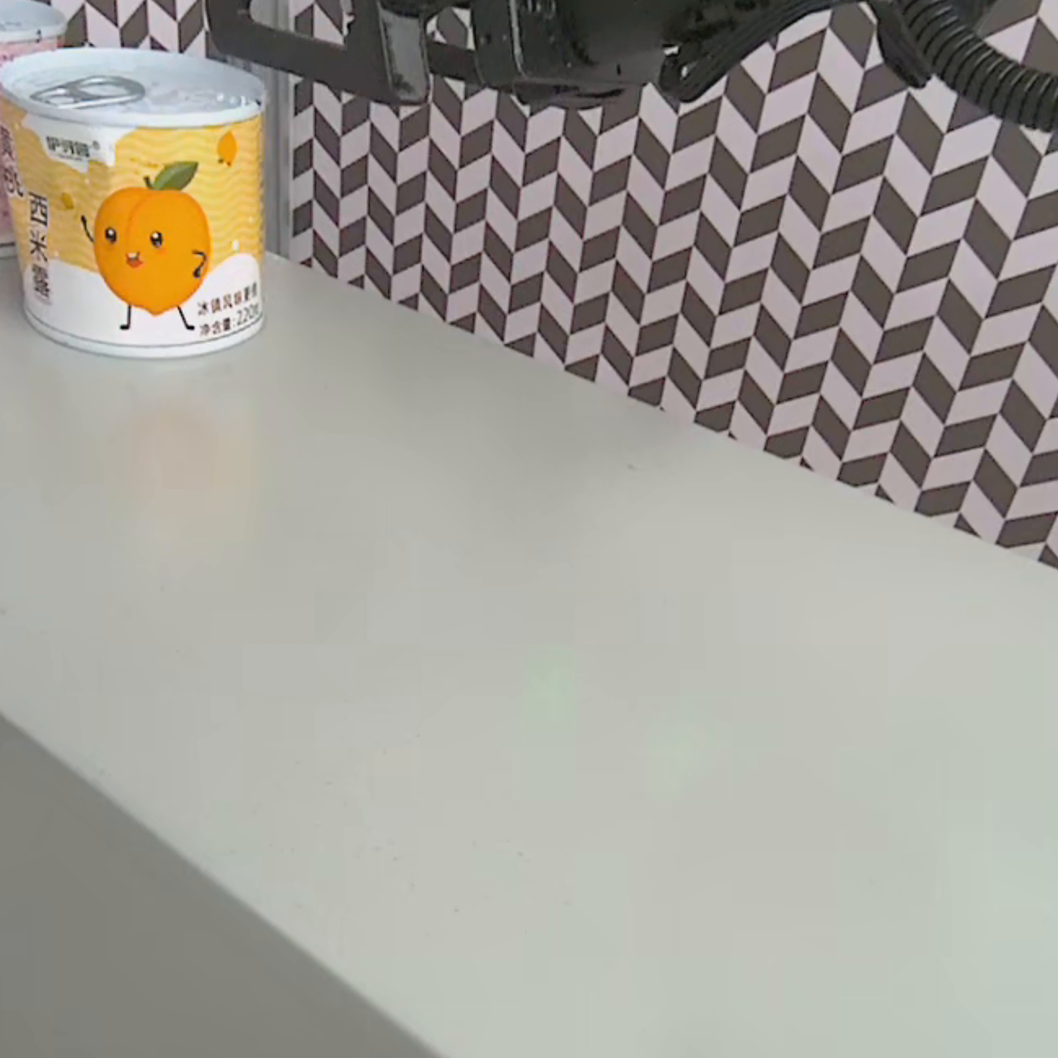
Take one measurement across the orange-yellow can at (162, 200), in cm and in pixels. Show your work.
Actual size ≈ 7.1 cm
Opposite edges: (10, 204), (261, 199)
Size in the image = √((261 − 10)² + (204 − 199)²) = 251 px
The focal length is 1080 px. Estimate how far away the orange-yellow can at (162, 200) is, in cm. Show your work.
Distance = focal length × actual size / size in the image = 1080 × 7.1 / 251 = 30.5 cm
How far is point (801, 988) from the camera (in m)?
0.170
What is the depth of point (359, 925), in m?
0.171
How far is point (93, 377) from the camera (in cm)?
30.8
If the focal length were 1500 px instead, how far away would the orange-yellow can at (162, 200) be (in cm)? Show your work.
Distance = focal length × actual size / size in the image = 1500 × 7.1 / 251 = 42.4 cm
